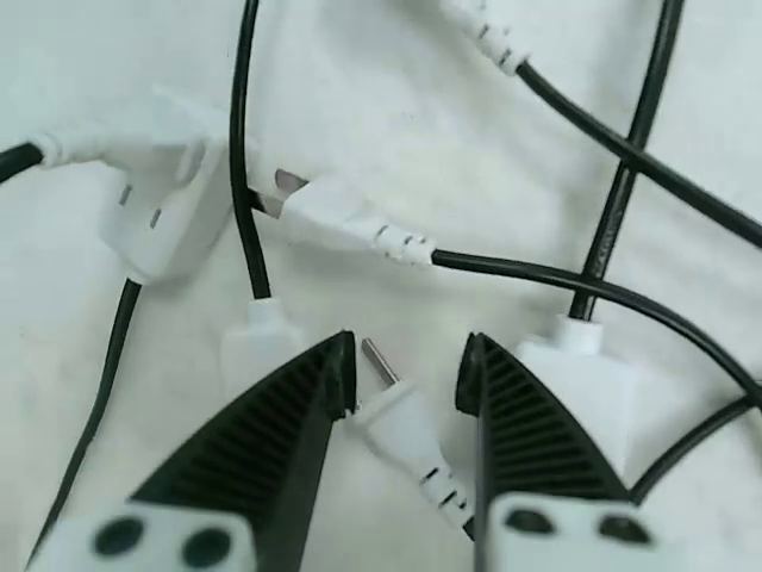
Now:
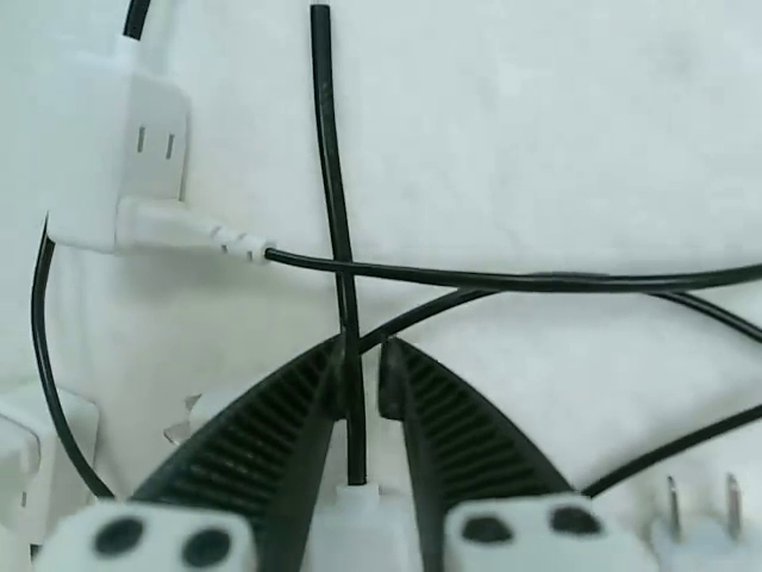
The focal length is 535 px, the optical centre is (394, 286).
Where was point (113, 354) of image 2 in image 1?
[294, 83]
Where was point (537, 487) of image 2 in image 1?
on the gripper
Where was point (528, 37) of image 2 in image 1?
out of view
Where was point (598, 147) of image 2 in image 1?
out of view
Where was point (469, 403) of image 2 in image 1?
on the gripper
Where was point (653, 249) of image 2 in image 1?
out of view
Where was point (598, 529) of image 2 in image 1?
on the gripper
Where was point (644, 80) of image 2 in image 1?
out of view
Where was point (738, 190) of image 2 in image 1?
out of view
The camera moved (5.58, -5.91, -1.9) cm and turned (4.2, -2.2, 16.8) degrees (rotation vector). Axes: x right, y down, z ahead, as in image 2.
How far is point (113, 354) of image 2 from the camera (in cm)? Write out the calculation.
Match in image 1: (294, 83)
Lens distortion: small
Without the rotation = (294, 83) rotated by (-4.2, 2.2, -16.8) degrees = (270, 161)
Disparity in y = 161 - 354 = -193 px
Pixels from centre = 161 - 286 = -125 px
Depth = (focal length * move down - pixels from centre * move ahead) / disparity = (535 * (-5.91) - (-125) * (-1.9)) / (-193) = (-3161.85 - 237.5) / (-193) = -3399.35 / (-193) = 17.6 cm
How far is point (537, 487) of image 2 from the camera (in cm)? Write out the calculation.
Match in image 1: it moves with the camera, so can't triangulate
Depth by eye: about 8.6 cm
